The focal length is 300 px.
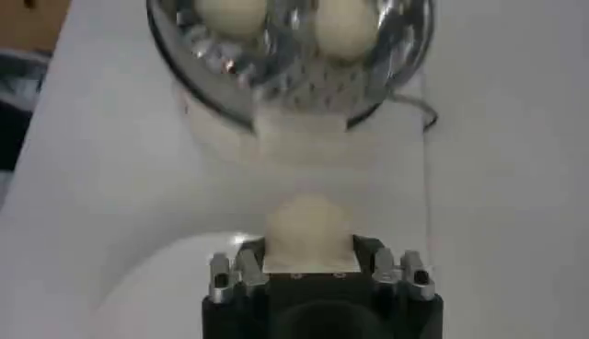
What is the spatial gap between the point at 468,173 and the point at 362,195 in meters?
0.218

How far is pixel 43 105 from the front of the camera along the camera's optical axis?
39.3 centimetres

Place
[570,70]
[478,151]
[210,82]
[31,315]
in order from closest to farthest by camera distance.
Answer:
[210,82], [31,315], [478,151], [570,70]

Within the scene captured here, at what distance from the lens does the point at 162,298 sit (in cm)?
36.3

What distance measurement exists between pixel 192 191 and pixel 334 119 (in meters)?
0.239

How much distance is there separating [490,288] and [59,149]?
673 mm

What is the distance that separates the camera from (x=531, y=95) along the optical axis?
2.060 feet

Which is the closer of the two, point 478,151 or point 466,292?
point 466,292

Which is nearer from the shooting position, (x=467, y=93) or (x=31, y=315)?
(x=31, y=315)

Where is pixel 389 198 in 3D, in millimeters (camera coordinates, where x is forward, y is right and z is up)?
(488, 151, -40)

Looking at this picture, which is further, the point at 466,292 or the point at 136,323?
the point at 466,292

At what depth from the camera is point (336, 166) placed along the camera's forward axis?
479 millimetres

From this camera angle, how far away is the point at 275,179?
448 millimetres

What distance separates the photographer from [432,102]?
0.560 m

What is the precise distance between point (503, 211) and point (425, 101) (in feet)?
0.794

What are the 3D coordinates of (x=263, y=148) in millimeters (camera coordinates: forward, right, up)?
(258, -28, 21)

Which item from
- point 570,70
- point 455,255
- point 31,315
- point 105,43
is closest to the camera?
point 31,315

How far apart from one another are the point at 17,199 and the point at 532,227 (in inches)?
31.20

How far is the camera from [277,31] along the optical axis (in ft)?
1.116

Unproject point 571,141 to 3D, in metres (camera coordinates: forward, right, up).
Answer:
(0.620, 0.575, 0.068)

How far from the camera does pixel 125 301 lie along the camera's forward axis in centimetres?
34.4

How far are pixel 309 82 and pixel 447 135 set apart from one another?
1.108ft

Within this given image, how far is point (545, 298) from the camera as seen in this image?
508 millimetres
